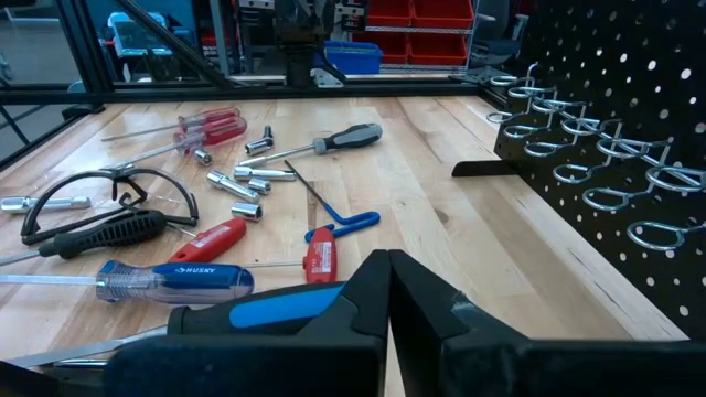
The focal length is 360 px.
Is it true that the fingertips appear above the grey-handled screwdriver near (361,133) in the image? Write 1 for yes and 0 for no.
0
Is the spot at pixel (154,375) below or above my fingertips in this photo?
below
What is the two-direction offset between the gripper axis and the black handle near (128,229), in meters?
left: 0.207 m and down: 0.076 m
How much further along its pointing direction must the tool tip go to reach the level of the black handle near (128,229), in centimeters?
18.3 cm
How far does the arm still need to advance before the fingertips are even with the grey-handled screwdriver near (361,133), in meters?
0.396 m
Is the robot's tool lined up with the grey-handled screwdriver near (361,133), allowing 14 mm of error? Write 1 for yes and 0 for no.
0
